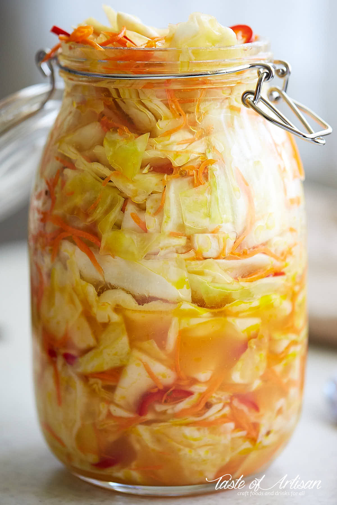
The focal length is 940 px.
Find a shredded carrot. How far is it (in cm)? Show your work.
Pixel: (73, 229)
Edges: (46, 216), (100, 243)
Span in the image = sqrt((100 - 46)**2 + (243 - 216)**2) = 60 px
Actual span ~ 2.9 cm
Distance from the camera = focal length * actual span / span in the image = 940 * 2.9 / 60 = 45.4 cm
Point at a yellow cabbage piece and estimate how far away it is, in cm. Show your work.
Pixel: (182, 451)
Edges: (135, 447), (230, 453)
Span in the image = sqrt((230 - 135)**2 + (453 - 447)**2) = 95 px
Actual span ~ 4.5 cm
Distance from the camera = focal length * actual span / span in the image = 940 * 4.5 / 95 = 44.5 cm
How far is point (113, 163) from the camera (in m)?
0.434
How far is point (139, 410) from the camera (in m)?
0.445
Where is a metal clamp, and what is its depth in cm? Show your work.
Pixel: (292, 103)
Edges: (257, 80), (324, 143)
Span in the image = sqrt((324 - 257)**2 + (143 - 80)**2) = 92 px
Actual span ~ 4.4 cm
Distance from the camera = focal length * actual span / span in the image = 940 * 4.4 / 92 = 45.0 cm
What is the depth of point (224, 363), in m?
0.446
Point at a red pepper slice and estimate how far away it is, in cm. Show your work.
Pixel: (159, 398)
Edges: (138, 405), (191, 391)
Span in the image = sqrt((191 - 138)**2 + (405 - 391)**2) = 55 px
Actual span ~ 2.6 cm
Distance from the camera = focal length * actual span / span in the image = 940 * 2.6 / 55 = 44.4 cm
